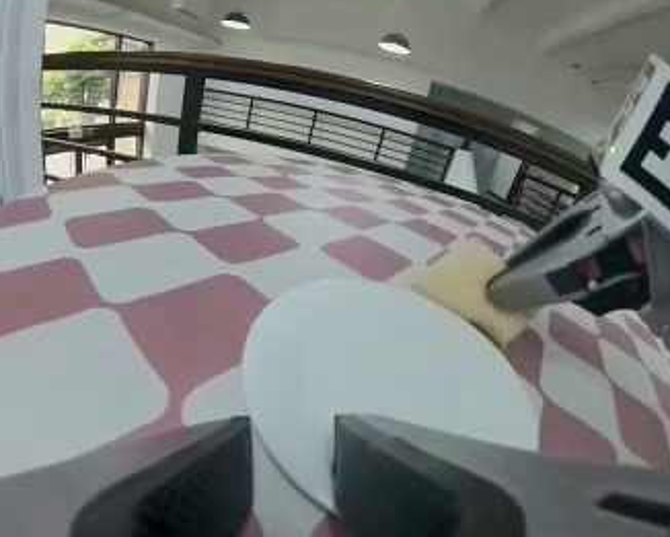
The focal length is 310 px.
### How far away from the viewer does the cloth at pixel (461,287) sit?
24.2 centimeters.

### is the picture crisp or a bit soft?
it's a bit soft, with fine details looking slightly blurred.

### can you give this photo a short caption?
robot grippers at a plate on a checkered tablecloth

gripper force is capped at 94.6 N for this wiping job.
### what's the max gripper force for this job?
the gripper force is capped at 94.6 N.

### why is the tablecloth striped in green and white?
it's actually checkered, in pinkish red and white

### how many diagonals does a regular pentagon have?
a regular pentagon has five diagonals.

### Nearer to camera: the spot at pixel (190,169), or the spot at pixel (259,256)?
The spot at pixel (259,256).

